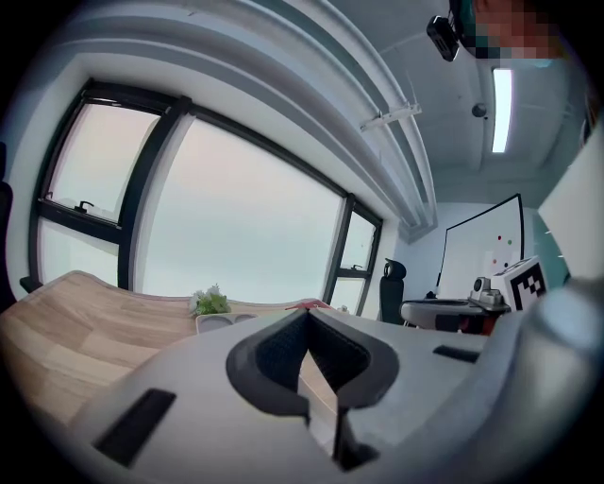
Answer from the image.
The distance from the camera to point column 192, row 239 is 726 mm.
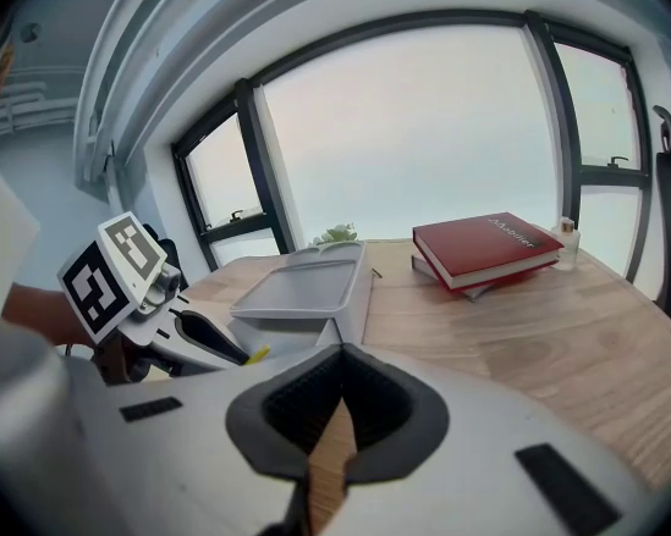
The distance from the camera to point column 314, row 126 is 805 mm.
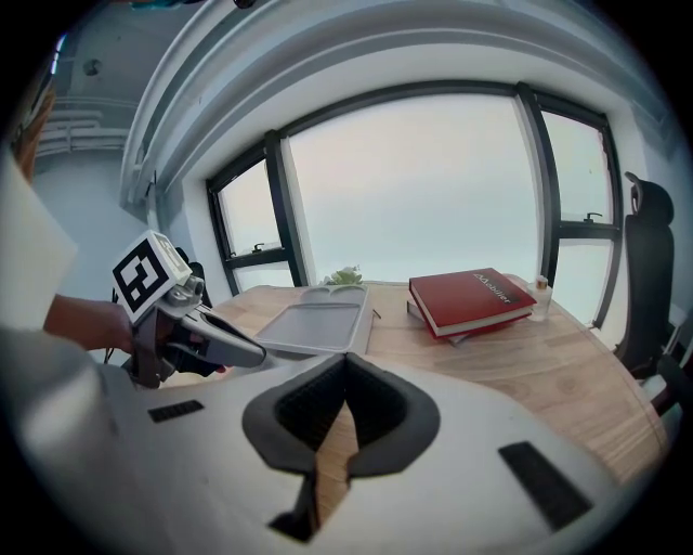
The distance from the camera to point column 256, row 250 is 1273 mm.
